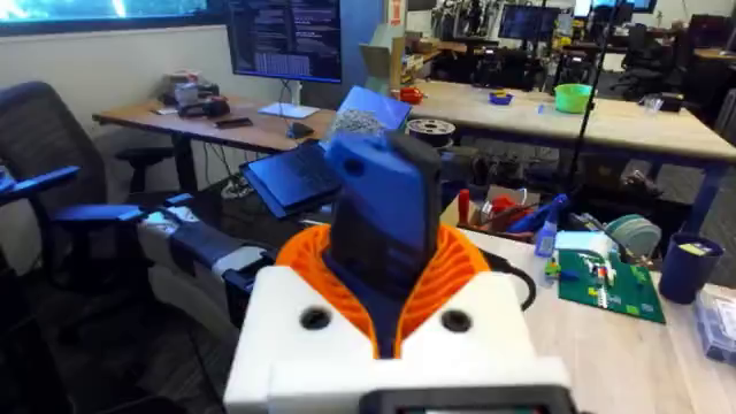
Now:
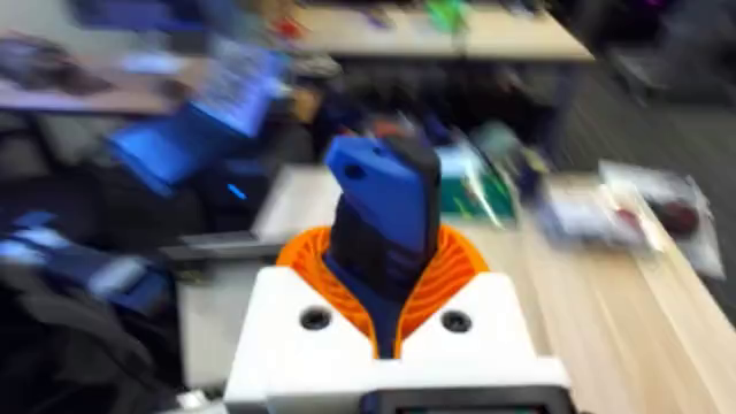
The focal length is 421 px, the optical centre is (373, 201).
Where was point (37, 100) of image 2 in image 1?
[188, 126]
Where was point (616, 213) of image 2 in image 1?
out of view
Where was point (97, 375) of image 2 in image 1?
[169, 386]
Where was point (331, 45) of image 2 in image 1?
[449, 113]
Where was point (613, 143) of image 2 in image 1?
out of view
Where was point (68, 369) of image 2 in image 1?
[146, 373]
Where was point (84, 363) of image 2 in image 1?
[161, 371]
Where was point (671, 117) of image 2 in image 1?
out of view
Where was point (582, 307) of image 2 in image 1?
out of view
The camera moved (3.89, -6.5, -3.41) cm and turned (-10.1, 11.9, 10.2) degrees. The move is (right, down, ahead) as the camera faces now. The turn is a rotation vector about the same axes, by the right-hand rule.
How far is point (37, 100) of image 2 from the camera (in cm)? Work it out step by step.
In image 1: (188, 126)
Lens distortion: small
Corrected for the turn = (188, 126) rotated by (10.1, -11.9, -10.2) degrees = (39, 80)
Shift in y = 80 - 100 = -20 px
Pixels from centre = 80 - 201 = -121 px
Depth = (focal length * move down - pixels from centre * move ahead) / shift = (421 * (-6.5) - (-121) * (-3.41)) / (-20) = (-2736.5 - 412.61) / (-20) = -3149.11 / (-20) = 157.5 cm
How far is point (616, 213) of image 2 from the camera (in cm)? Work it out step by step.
In image 1: out of view, so can't triangulate
Estimated depth: about 75.6 cm
